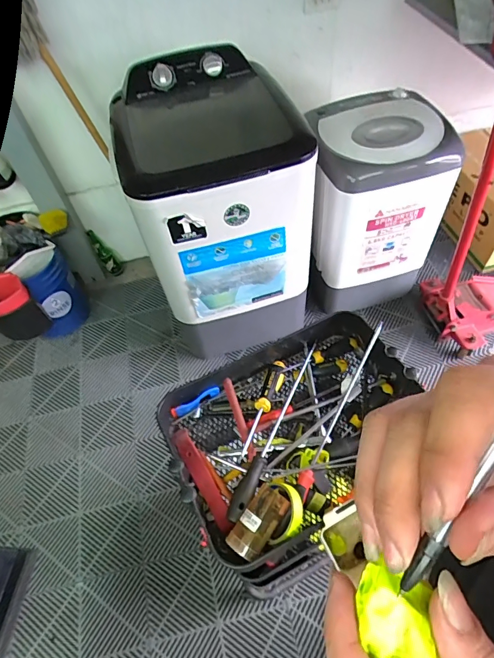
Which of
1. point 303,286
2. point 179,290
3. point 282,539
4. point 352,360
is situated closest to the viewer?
point 282,539

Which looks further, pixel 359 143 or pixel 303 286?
pixel 303 286

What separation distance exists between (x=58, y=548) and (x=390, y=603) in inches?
56.60

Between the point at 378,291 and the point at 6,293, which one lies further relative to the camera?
the point at 378,291

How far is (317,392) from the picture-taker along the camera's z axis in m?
0.766

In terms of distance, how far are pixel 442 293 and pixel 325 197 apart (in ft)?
2.028

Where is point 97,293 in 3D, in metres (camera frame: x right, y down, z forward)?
(-0.703, -0.168, 1.924)

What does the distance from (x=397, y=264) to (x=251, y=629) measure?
4.142 feet

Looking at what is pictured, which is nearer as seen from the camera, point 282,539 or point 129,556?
point 282,539

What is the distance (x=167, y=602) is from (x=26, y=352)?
1.101m

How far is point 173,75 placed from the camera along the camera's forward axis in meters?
1.157

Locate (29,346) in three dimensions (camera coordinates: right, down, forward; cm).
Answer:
(-91.0, 7.4, 171.2)

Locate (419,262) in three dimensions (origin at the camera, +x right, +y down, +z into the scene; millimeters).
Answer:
(649, -249, 1540)

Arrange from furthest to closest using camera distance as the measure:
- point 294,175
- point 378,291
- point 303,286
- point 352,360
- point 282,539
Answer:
point 378,291 > point 303,286 > point 294,175 > point 352,360 > point 282,539

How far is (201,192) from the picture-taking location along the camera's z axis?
3.156 feet

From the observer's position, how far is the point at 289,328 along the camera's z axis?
1.602 m

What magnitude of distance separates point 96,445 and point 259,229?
3.175ft

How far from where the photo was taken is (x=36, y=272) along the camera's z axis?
1.516 m

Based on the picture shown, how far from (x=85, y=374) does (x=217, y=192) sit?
100.1cm

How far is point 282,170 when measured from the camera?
974mm

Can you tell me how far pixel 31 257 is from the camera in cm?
148.1

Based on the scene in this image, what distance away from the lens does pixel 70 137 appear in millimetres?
1472

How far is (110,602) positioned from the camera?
3.942 feet
